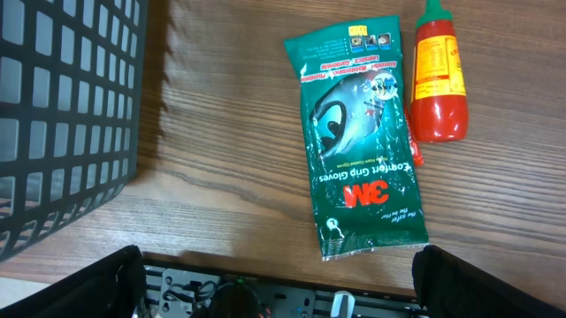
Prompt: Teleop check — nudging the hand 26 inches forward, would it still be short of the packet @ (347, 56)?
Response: No.

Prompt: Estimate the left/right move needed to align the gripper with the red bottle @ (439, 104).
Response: Right 6.9 inches.

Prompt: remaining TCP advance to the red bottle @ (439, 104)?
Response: Approx. 9.7 inches.

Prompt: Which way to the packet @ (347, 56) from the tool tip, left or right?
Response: Right.

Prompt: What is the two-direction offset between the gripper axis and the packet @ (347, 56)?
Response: Right 2.9 inches; up 1.3 inches.

